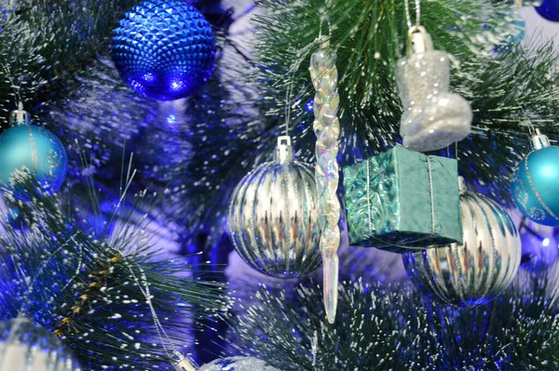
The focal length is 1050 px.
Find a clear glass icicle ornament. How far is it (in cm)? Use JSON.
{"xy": [326, 167], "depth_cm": 50.2}
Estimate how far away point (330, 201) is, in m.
0.50
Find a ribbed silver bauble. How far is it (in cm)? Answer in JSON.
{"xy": [278, 217], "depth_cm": 54.0}
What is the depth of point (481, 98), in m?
0.58
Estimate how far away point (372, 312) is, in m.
0.58
